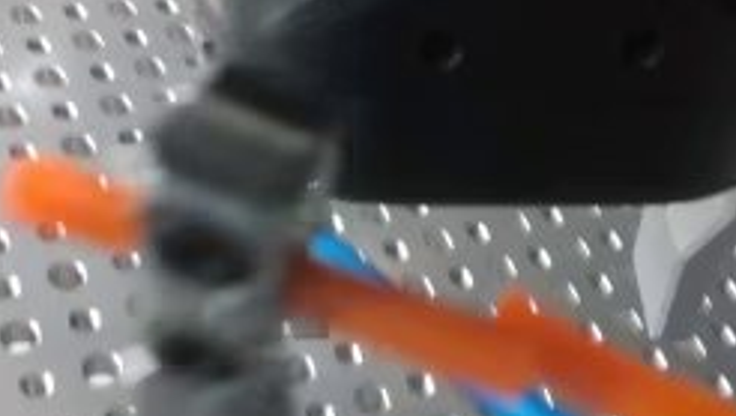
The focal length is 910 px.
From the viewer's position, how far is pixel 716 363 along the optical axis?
0.253 metres

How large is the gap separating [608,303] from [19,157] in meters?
0.166

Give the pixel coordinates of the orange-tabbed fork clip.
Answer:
(453, 333)

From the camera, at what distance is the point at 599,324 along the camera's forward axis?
0.827 feet

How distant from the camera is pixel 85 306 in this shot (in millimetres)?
220

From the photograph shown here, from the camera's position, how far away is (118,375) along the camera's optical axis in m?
0.210

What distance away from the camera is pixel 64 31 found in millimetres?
283

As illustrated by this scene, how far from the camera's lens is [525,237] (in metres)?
0.269

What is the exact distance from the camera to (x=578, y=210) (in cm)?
28.3

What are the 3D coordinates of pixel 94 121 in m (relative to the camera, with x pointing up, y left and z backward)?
(0.024, 0.076, -0.261)

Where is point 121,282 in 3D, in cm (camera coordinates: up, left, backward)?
(-1.9, 6.0, -22.7)

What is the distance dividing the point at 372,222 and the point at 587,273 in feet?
0.216

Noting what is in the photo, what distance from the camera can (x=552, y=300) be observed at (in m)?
0.255
